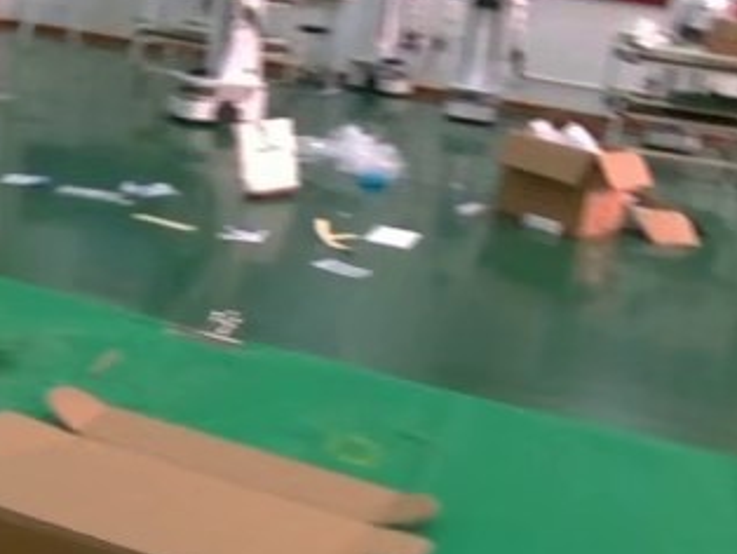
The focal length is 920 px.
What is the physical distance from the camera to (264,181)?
4.36 m

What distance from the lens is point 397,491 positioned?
2.208 ft

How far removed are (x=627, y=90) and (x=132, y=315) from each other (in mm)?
5810

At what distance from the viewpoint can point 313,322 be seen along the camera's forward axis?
3089 mm

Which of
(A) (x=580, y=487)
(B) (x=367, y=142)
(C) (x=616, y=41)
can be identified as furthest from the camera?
(C) (x=616, y=41)

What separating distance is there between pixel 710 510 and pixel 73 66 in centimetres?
673.3

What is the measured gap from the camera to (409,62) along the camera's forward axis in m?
6.57

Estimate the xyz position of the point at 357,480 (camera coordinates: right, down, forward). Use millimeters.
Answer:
(-8, 149, 678)

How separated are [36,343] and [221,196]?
355.6 centimetres

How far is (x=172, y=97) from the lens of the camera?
6108 mm

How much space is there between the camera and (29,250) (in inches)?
131.98

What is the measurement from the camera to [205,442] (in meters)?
0.70

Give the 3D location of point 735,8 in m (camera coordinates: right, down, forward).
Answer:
(2.466, -1.807, 6.118)

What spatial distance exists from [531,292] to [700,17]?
11.061ft

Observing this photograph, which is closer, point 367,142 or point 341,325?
point 341,325

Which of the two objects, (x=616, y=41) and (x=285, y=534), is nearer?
(x=285, y=534)

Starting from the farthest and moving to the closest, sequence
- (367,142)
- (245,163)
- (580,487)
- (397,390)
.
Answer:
(367,142), (245,163), (397,390), (580,487)

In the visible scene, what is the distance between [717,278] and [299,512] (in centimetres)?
387.9

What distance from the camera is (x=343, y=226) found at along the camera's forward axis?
4.15 metres

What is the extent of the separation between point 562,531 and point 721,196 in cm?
544.4

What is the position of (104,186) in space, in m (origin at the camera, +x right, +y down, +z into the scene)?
(-1.200, -0.412, 4.192)

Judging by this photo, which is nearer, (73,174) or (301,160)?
(73,174)

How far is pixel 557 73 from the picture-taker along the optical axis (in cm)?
644.3
